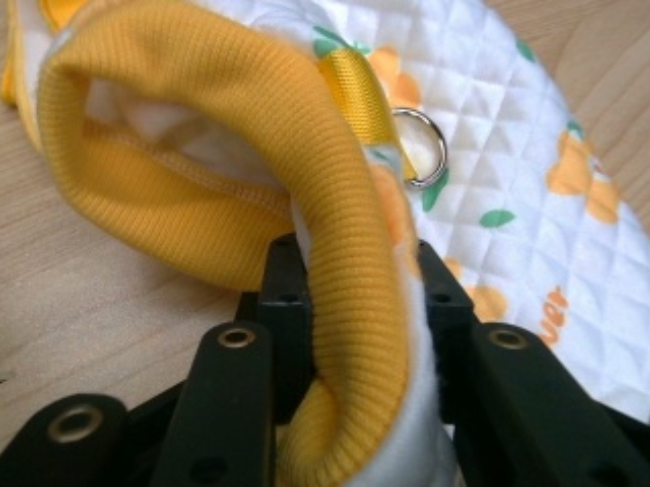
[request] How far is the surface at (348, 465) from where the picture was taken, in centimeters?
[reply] about 6.6 centimeters
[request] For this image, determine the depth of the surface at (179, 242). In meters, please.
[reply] about 0.093 meters
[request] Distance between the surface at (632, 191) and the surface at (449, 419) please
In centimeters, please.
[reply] about 12.7 centimeters
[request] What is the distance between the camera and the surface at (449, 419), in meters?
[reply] about 0.080 meters
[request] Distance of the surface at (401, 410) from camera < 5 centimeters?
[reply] no
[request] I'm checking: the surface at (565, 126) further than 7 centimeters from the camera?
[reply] yes
